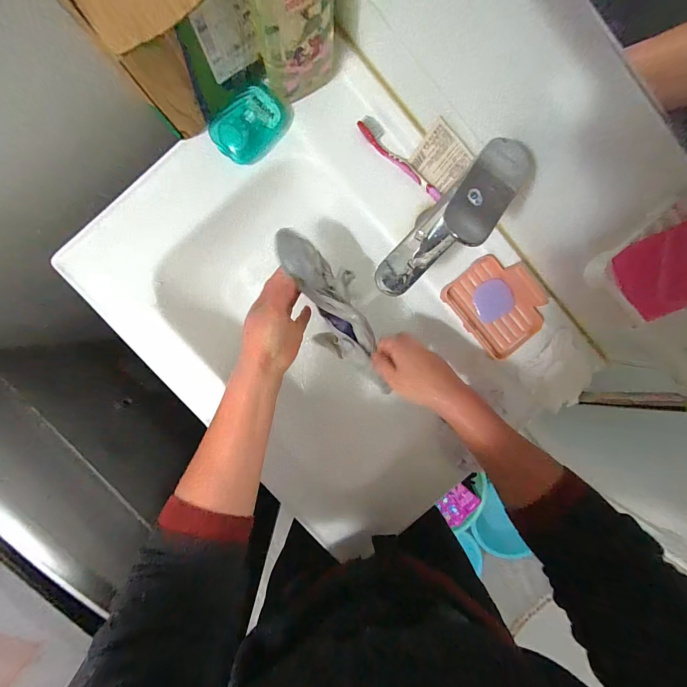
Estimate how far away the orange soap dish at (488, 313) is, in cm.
41.3
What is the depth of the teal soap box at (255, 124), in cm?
37.9
